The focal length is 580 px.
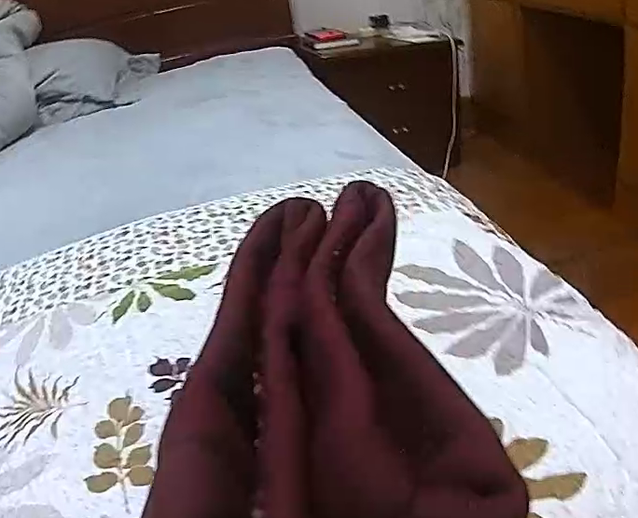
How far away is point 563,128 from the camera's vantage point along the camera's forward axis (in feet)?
6.094

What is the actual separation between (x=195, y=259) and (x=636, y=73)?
1.322 meters

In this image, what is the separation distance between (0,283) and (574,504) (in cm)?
72.1

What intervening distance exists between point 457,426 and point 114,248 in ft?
2.341

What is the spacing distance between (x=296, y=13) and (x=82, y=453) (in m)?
1.780

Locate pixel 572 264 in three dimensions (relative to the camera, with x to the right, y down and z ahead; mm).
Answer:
(663, 6, 1397)

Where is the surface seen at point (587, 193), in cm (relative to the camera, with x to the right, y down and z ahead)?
(86.8, -22.0, 170.5)

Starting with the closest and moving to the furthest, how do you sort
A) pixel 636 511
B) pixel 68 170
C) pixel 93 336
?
pixel 636 511 < pixel 93 336 < pixel 68 170

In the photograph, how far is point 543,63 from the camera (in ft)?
5.864

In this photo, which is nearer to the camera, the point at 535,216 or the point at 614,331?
the point at 614,331

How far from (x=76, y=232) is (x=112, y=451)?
18.28 inches

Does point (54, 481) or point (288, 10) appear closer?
point (54, 481)

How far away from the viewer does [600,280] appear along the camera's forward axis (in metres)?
1.320

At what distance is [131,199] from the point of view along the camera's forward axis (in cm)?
84.8

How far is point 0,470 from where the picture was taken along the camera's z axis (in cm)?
39.8

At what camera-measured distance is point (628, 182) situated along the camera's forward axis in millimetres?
1490

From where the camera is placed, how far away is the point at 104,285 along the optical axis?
63.4 cm

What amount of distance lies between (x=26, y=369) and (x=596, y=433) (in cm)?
51.6

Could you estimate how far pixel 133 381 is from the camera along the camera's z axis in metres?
0.475

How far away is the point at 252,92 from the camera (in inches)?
50.84

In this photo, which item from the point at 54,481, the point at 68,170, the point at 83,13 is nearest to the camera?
the point at 54,481

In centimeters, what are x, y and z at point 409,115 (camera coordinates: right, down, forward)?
(29.2, -46.1, 179.4)

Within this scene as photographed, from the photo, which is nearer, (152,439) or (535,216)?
(152,439)
